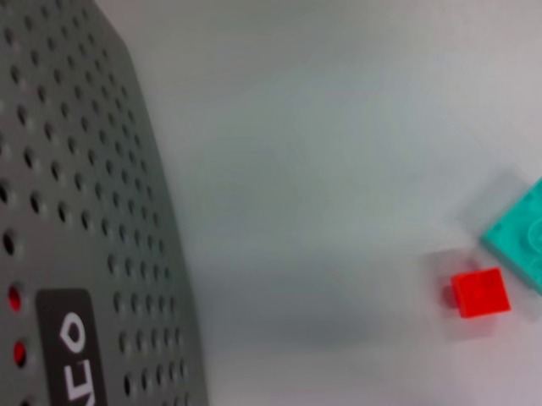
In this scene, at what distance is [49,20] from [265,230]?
0.353ft

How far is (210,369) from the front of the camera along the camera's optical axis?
20.0cm

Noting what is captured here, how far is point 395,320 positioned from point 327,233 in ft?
0.136

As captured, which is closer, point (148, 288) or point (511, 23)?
point (148, 288)

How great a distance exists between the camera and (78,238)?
122mm

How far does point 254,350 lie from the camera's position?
0.657 ft

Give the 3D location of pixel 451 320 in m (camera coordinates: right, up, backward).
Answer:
(0.069, -0.042, -0.193)

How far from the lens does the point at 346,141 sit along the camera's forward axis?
0.695ft

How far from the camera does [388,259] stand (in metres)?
0.200

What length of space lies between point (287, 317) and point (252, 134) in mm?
77

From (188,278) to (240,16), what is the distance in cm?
11.8

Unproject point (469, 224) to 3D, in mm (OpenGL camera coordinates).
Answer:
(78, -7, -199)

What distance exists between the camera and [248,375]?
199mm

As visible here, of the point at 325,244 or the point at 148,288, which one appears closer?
the point at 148,288

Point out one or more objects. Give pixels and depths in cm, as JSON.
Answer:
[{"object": "red block", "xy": [480, 293], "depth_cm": 18.3}]

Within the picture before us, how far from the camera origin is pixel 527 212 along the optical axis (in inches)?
7.39

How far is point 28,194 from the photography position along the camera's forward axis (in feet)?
0.348

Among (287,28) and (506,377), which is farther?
(287,28)
